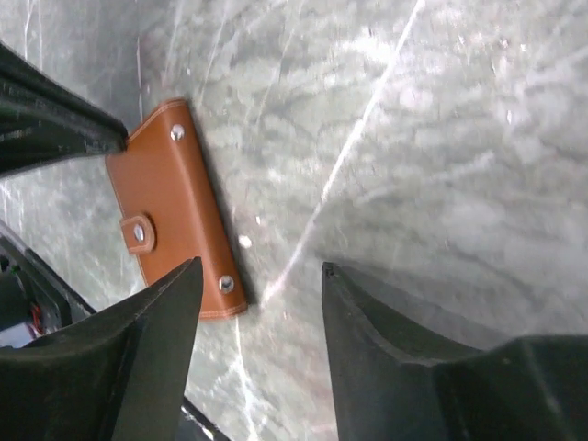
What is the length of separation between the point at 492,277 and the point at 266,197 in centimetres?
9.0

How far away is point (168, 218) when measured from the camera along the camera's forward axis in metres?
0.197

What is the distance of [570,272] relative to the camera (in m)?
0.104

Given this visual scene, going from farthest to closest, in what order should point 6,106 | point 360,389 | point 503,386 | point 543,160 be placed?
1. point 6,106
2. point 543,160
3. point 360,389
4. point 503,386

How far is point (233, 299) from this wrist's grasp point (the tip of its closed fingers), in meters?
0.043

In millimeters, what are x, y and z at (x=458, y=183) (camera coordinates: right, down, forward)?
(47, -11, 116)

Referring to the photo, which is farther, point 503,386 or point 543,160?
point 543,160

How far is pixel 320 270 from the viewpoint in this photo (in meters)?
0.158

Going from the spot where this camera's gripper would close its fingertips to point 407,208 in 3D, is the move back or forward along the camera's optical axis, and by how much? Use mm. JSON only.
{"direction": "back", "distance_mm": 20}

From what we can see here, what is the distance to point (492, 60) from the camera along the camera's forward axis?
0.103 meters

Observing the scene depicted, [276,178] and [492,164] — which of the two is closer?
[492,164]

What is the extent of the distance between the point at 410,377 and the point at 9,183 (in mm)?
496

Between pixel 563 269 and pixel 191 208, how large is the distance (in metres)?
0.142

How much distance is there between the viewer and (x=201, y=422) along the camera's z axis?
25.7cm

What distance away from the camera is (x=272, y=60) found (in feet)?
0.487

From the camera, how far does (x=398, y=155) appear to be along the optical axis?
0.126 m

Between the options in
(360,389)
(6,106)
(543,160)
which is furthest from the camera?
(6,106)

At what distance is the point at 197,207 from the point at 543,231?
0.134m

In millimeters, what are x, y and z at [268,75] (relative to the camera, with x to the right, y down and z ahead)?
(-10, -55, 151)

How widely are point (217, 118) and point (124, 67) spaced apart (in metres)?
0.081

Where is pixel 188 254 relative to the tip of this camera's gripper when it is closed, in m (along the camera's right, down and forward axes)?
(-0.039, -0.001, 0.043)

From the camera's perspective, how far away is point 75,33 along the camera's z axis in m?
0.241

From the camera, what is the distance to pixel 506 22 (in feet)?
0.327

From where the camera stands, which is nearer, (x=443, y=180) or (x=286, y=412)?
(x=443, y=180)

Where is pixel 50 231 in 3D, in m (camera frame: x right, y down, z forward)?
(-0.231, 0.010, 0.365)

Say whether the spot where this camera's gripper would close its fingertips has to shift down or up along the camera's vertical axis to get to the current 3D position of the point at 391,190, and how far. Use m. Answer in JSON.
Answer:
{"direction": "up", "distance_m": 0.028}
